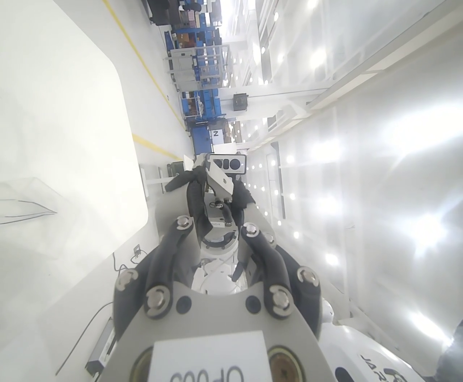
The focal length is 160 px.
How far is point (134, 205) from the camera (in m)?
0.575
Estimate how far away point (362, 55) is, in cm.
375.0
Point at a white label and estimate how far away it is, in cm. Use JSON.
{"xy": [237, 357], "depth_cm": 4.6}
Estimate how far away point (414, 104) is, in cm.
323.6
